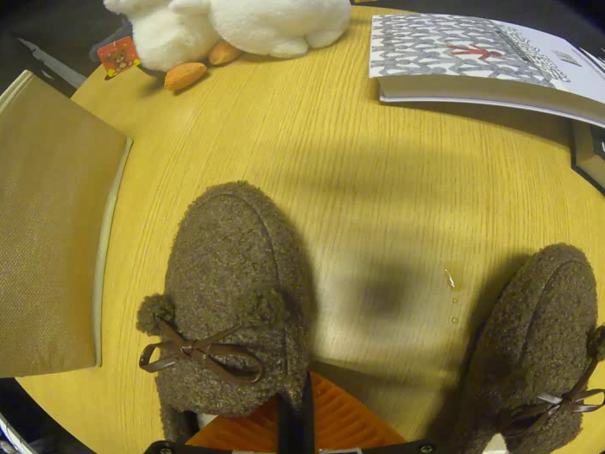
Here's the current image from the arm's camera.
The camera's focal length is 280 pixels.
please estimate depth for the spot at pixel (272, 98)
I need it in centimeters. Close to 23.2 centimeters.
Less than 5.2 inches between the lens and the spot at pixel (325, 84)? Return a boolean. false
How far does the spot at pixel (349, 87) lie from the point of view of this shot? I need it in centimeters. It's 21.9 centimeters away.
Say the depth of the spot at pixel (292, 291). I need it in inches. It's about 5.1 inches away.
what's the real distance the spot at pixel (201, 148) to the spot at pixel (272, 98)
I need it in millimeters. Estimated: 81 millimeters.
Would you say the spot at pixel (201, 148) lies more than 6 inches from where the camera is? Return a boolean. true
